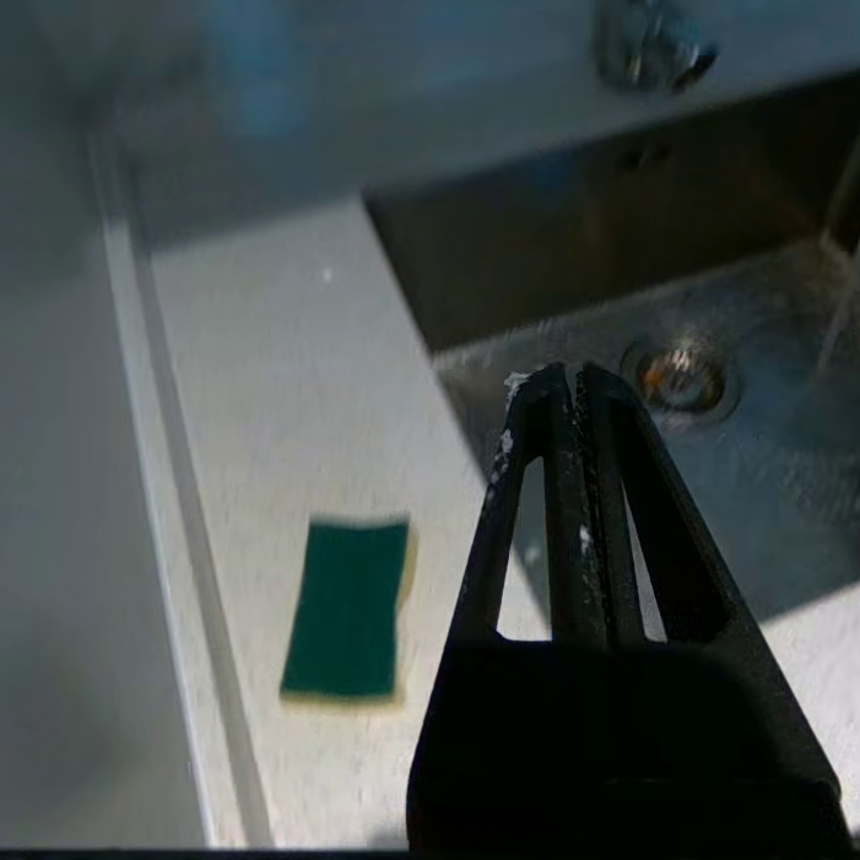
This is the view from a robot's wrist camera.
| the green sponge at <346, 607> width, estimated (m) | 0.055 |
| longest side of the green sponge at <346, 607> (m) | 0.103 |
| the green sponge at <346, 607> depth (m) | 0.433 |
